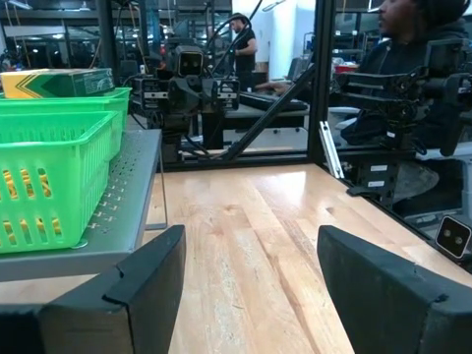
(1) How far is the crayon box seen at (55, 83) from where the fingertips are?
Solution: 31.7 cm
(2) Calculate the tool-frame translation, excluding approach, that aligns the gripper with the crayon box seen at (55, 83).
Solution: left: 18.9 cm, then up: 3.8 cm
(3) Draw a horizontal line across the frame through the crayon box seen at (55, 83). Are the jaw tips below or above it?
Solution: below
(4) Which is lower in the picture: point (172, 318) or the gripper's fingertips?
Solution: point (172, 318)
